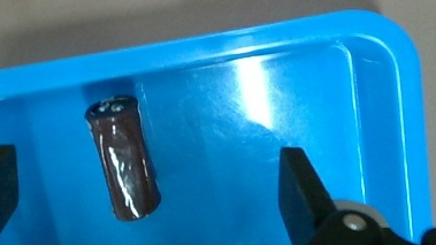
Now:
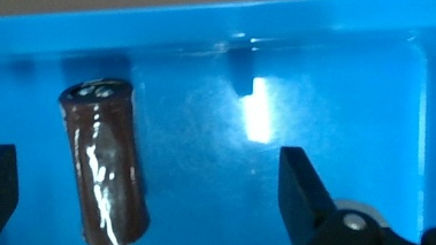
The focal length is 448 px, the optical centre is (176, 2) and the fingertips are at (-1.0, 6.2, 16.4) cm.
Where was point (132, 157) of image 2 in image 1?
[143, 152]
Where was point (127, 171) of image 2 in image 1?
[140, 163]
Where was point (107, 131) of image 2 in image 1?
[122, 136]
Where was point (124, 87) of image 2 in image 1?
[131, 102]
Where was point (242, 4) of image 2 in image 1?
[211, 35]
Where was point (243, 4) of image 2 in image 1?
[212, 35]
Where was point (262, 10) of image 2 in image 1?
[227, 38]
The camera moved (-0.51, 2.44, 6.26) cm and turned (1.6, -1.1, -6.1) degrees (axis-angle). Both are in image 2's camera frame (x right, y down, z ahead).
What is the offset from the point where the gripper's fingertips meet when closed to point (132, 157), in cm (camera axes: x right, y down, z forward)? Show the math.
Same point in image 1: (143, 152)
Lens distortion: small
With the camera's turn undone = (143, 152) rotated by (-1.6, 1.1, 6.1) degrees = (135, 162)
Parallax in y = 162 - 157 = 5 px, too small to triangulate
Depth by eye ~ 17.7 cm
Right of the camera = (x - centre x) * depth / focal length = (132 - 176) * 17.7 / 448 = -1.7 cm
Down from the camera = (y - centre y) * depth / focal length = (157 - 2) * 17.7 / 448 = 6.1 cm
From the fingertips = (right, down, depth) - fingertips = (-1.7, 6.1, 17.7) - (-1.0, 6.2, 16.4) = (-0.7, -0.1, 1.3) cm
Would closing now pinch that exact spot? maybe
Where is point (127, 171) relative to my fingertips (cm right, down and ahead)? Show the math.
Same point in image 1: (140, 163)
Lens distortion: small
With the camera's turn undone = (140, 163) rotated by (-1.6, 1.1, 6.1) degrees = (131, 173)
Parallax in x = 131 - 127 = 4 px, too small to triangulate
Depth by eye ~ 17.5 cm
Right of the camera = (x - centre x) * depth / focal length = (127 - 176) * 17.5 / 448 = -1.9 cm
Down from the camera = (y - centre y) * depth / focal length = (171 - 2) * 17.5 / 448 = 6.6 cm
From the fingertips = (right, down, depth) - fingertips = (-1.9, 6.6, 17.5) - (-1.0, 6.2, 16.4) = (-0.9, 0.4, 1.1) cm
Would closing now pinch that exact spot? maybe
